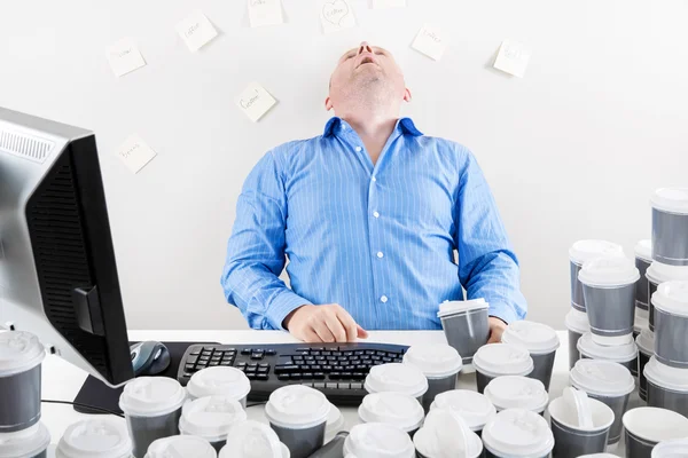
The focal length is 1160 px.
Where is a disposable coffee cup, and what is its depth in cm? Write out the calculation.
Pixel: (610, 298)
Opposite edges: (607, 258), (614, 344)
Size in the image = sqrt((614 - 607)**2 + (344 - 258)**2) = 86 px
Actual size ~ 13.1 cm
Depth = focal length * actual size / size in the image = 1160 * 13.1 / 86 = 176.7 cm
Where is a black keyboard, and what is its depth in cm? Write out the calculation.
Pixel: (296, 365)
Opposite edges: (181, 363), (399, 361)
Size in the image = sqrt((399 - 181)**2 + (363 - 361)**2) = 218 px
Actual size ~ 35.1 cm
Depth = focal length * actual size / size in the image = 1160 * 35.1 / 218 = 186.8 cm
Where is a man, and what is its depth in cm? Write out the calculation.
Pixel: (367, 221)
Opposite edges: (232, 235), (495, 212)
Size in the image = sqrt((495 - 232)**2 + (235 - 212)**2) = 264 px
Actual size ~ 57.9 cm
Depth = focal length * actual size / size in the image = 1160 * 57.9 / 264 = 254.4 cm
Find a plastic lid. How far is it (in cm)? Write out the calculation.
Pixel: (210, 417)
Opposite edges: (179, 423), (244, 411)
Size in the image = sqrt((244 - 179)**2 + (423 - 411)**2) = 66 px
Actual size ~ 8.9 cm
Depth = focal length * actual size / size in the image = 1160 * 8.9 / 66 = 156.4 cm
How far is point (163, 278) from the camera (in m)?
2.999
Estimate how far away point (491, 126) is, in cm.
284.0
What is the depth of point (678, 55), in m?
2.759
